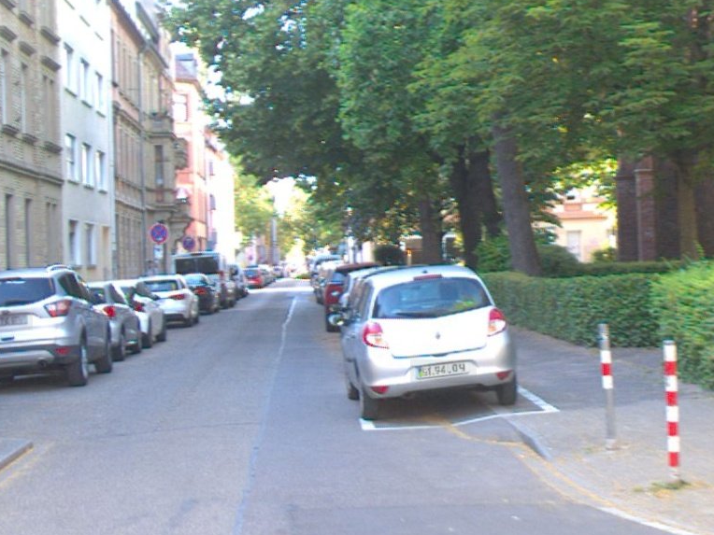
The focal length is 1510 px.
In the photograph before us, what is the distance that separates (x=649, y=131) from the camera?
23.8 metres

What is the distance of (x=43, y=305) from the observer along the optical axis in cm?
2165

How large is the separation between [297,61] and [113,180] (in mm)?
16429

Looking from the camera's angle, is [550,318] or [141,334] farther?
[141,334]

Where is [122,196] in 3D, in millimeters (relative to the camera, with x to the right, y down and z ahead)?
(-9415, -2754, 61911)

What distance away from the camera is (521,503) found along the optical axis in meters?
9.92

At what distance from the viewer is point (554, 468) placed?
11.6 m

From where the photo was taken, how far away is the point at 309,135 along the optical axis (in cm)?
5337

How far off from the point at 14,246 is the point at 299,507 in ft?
106

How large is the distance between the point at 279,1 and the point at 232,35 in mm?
5865

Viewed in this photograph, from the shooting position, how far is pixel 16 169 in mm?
40711

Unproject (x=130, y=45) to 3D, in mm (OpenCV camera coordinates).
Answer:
(-10220, -9621, 69293)

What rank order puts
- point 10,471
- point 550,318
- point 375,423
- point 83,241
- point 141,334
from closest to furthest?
point 10,471 → point 375,423 → point 550,318 → point 141,334 → point 83,241

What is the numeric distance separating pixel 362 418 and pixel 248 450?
277 centimetres

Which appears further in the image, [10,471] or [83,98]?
[83,98]

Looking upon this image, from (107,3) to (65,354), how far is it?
40535 mm

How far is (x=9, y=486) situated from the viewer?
39.2 ft

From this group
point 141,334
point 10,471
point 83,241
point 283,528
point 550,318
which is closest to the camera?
point 283,528

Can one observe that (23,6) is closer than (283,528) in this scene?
No

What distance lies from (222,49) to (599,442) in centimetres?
4206

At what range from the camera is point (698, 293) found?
16.0 metres

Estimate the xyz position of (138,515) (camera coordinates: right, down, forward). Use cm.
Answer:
(-139, 151, 982)

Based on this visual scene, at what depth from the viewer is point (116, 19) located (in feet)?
209
